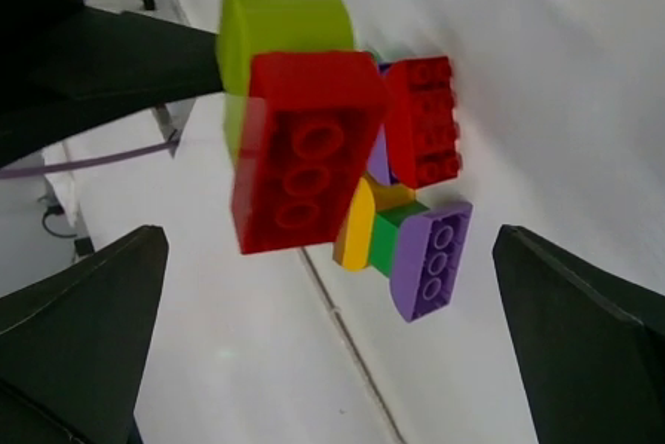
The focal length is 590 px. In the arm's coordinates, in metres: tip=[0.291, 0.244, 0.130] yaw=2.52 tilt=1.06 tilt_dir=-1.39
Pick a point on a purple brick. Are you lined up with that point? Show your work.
Purple brick: pixel (429, 244)
Going straight down, the gripper lands at: (612, 160)
Error right in the picture ~ -0.081 m
Error up in the picture ~ -0.054 m
Picture right, in the arm's axes = (cos(yaw), sin(yaw)) = (cos(2.52), sin(2.52)) = (-0.813, 0.582)
Picture up, in the arm's axes = (-sin(yaw), cos(yaw)) = (-0.582, -0.813)
Move = error right * picture right + error up * picture up = -0.081 * (-0.813, 0.582) + (-0.054) * (-0.582, -0.813) = (0.097, -0.003) m
Target = tip + move = (0.291, 0.244) + (0.097, -0.003) = (0.388, 0.241) m
Distance to move = sqrt(0.097**2 + (-0.003)**2) = 0.097 m
Lined up (within 0.02 m)? 0.097 >= 0.02, so no
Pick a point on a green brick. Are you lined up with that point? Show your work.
Green brick: pixel (386, 222)
Going straight down, the gripper lands at: (612, 160)
Error right in the picture ~ -0.103 m
Error up in the picture ~ -0.045 m
Picture right, in the arm's axes = (cos(yaw), sin(yaw)) = (cos(2.52), sin(2.52)) = (-0.813, 0.582)
Picture up, in the arm's axes = (-sin(yaw), cos(yaw)) = (-0.582, -0.813)
Move = error right * picture right + error up * picture up = -0.103 * (-0.813, 0.582) + (-0.045) * (-0.582, -0.813) = (0.110, -0.023) m
Target = tip + move = (0.291, 0.244) + (0.110, -0.023) = (0.401, 0.221) m
Distance to move = sqrt(0.110**2 + (-0.023)**2) = 0.112 m
Lined up (within 0.02 m)? 0.112 >= 0.02, so no
